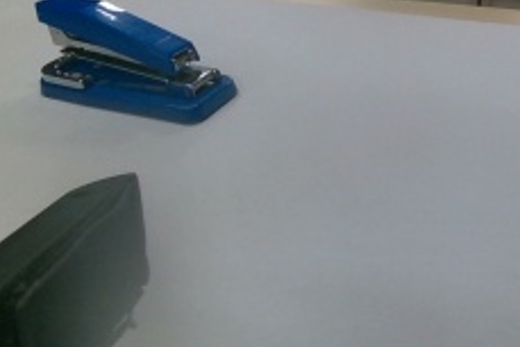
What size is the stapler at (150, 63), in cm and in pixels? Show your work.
Real span ≈ 12.0 cm
Endpoints: (59, 46), (231, 78)
Apparent span = √((231 - 59)² + (78 - 46)²) = 175 px
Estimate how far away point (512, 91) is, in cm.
30.3
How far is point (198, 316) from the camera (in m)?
0.18
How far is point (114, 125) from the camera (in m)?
0.29
